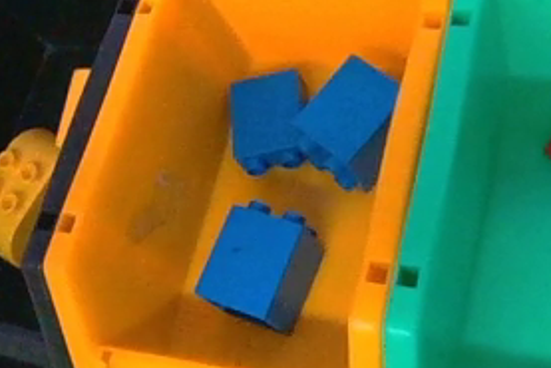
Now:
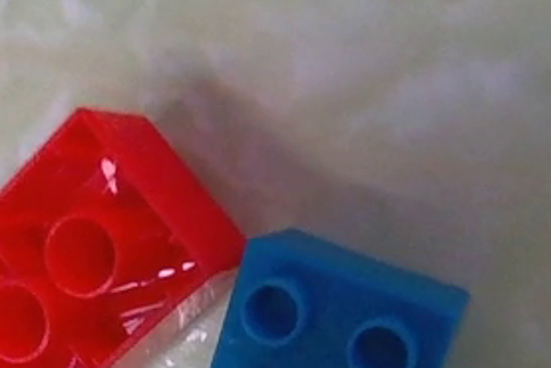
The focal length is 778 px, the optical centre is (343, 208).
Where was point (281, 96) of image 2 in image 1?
out of view
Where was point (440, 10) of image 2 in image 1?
out of view
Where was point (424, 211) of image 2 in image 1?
out of view
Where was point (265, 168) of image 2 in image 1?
out of view
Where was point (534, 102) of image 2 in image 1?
out of view
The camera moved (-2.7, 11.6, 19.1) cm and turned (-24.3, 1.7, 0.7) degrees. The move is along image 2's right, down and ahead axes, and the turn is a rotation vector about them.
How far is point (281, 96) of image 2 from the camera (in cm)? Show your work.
In image 1: out of view, so can't triangulate
Depth by eye ≈ 12.9 cm
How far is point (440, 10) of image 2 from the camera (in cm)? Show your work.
In image 1: out of view, so can't triangulate
Depth by eye ≈ 12.2 cm
